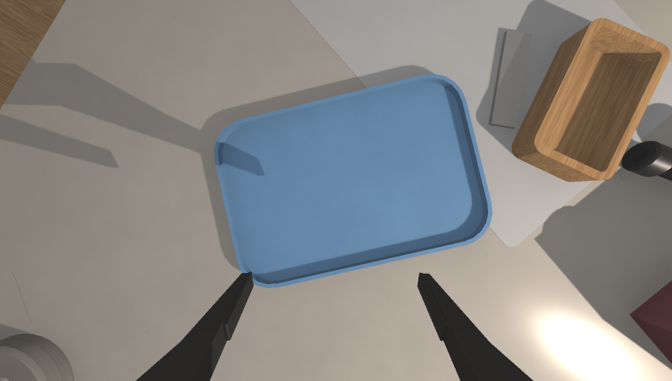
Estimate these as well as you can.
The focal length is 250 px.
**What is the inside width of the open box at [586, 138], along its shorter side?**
5 cm

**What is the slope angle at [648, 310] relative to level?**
90°

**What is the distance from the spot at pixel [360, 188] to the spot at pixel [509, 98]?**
14 cm

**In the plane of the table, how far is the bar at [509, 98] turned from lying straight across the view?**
80°

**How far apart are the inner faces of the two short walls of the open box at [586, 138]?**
10 cm

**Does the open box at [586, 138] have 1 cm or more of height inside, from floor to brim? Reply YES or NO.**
YES

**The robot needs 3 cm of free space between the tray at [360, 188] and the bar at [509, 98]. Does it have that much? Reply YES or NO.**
NO

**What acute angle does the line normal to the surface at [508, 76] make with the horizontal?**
90°

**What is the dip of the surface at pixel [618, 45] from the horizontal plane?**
90°

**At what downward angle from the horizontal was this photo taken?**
88°

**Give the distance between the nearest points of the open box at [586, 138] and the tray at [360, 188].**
3 cm

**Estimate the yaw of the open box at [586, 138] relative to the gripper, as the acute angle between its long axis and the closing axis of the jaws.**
64°

